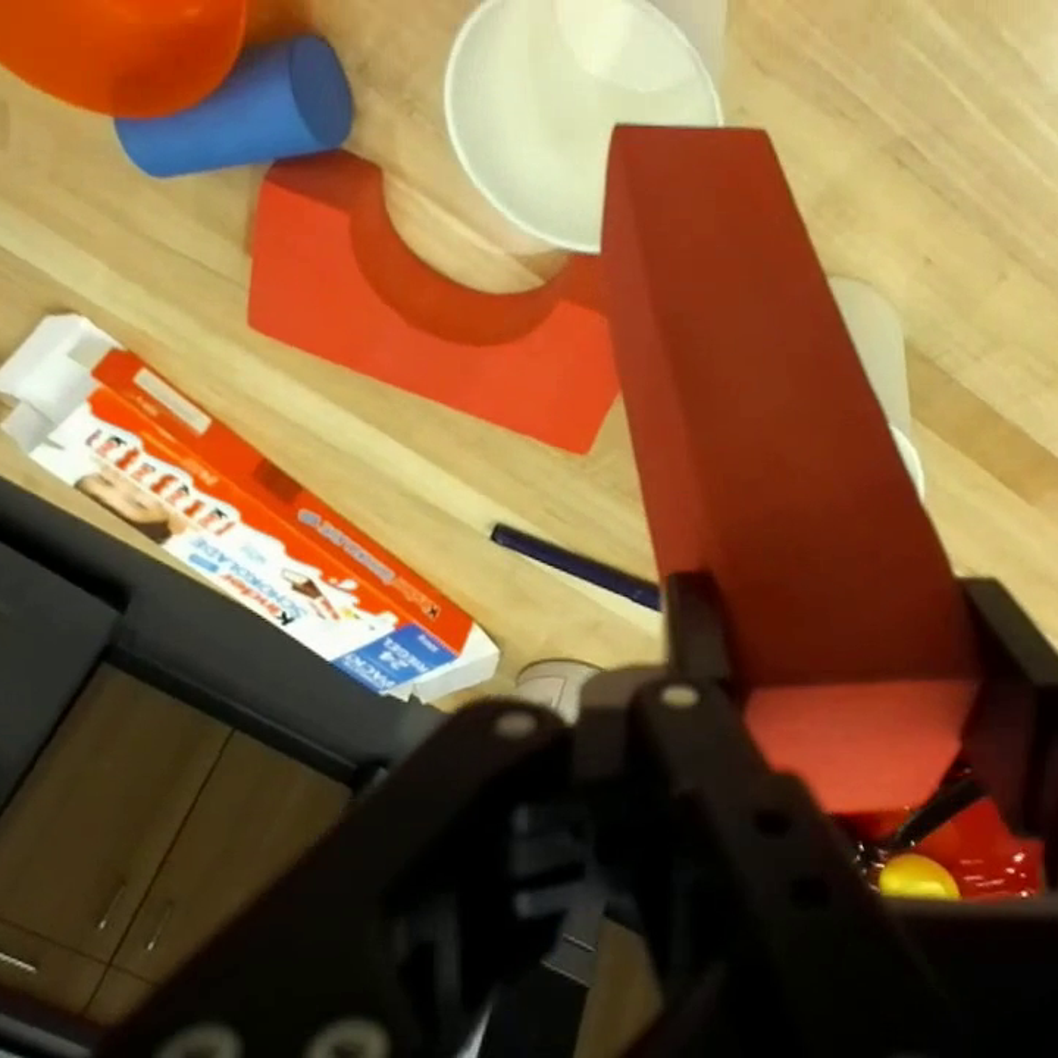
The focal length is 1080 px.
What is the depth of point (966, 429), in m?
0.459
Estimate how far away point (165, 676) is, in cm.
262.9
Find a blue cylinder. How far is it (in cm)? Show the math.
Position in the image: (275, 112)
Edges: (116, 130), (349, 87)
Size in pixels = sqrt((349 - 116)^2 + (130 - 87)^2) = 237 px
True size ≈ 8.2 cm
Distance from the camera = focal length * true size / size in pixels = 1080 * 8.2 / 237 = 37.4 cm
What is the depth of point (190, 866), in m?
2.431
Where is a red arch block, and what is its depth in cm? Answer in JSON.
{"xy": [504, 354], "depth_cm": 42.6}
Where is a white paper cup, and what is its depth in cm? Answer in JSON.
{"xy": [569, 68], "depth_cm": 34.0}
